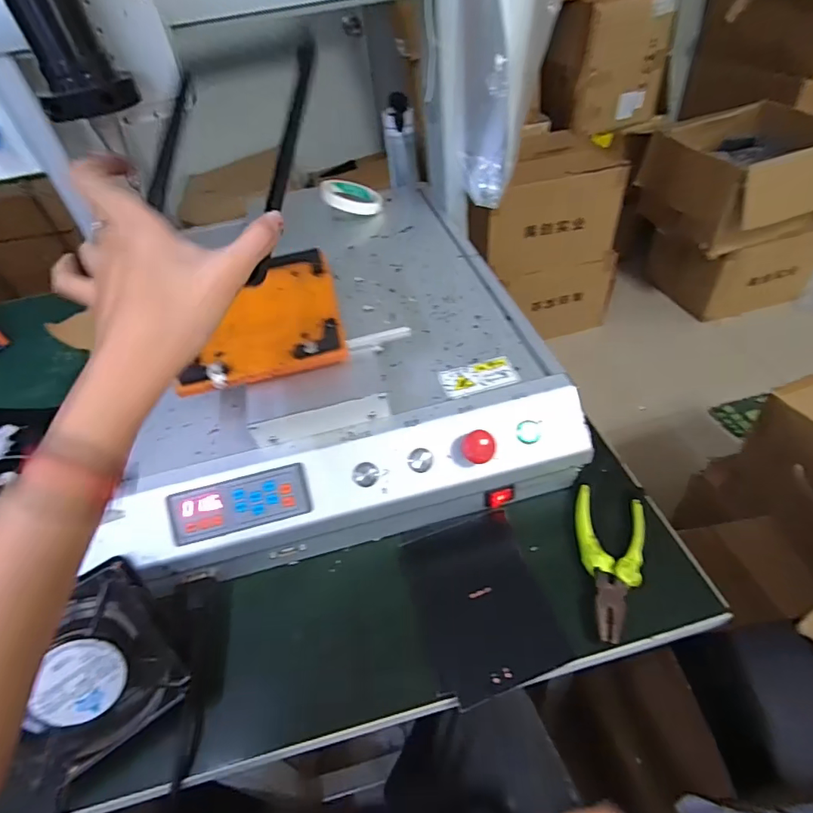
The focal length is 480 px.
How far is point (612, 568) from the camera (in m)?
0.416
